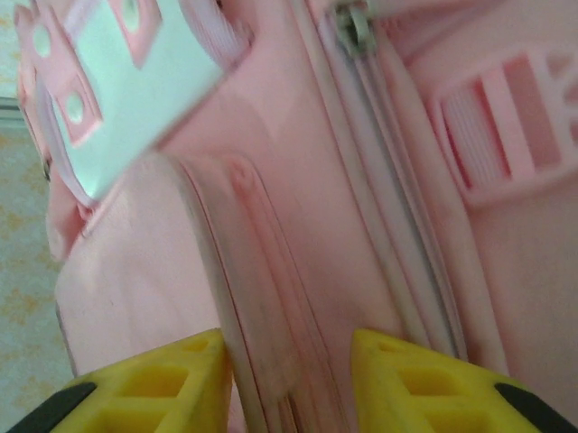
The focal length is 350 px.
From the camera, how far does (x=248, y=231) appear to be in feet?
0.335

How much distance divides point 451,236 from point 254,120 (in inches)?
2.67

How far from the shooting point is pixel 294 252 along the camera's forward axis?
108 millimetres

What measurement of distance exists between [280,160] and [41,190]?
26.94 inches

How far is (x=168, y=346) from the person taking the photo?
0.257 ft

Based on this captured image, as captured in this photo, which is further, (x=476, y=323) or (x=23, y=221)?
(x=23, y=221)

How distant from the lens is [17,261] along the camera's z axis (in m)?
0.582

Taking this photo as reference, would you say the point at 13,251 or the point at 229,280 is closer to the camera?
the point at 229,280

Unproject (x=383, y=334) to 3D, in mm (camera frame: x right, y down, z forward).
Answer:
(22, 29, 85)

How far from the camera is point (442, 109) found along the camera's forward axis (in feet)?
0.277

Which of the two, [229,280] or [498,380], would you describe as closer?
[498,380]

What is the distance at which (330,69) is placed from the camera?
89mm

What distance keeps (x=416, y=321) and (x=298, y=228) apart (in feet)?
0.135

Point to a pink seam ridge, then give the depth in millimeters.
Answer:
(271,298), 98 millimeters

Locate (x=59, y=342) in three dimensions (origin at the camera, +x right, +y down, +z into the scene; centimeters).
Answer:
(-39.7, 21.9, 59.4)

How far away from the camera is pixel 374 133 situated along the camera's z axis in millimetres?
86

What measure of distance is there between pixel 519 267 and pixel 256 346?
0.219 feet

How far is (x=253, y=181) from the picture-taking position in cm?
11.2
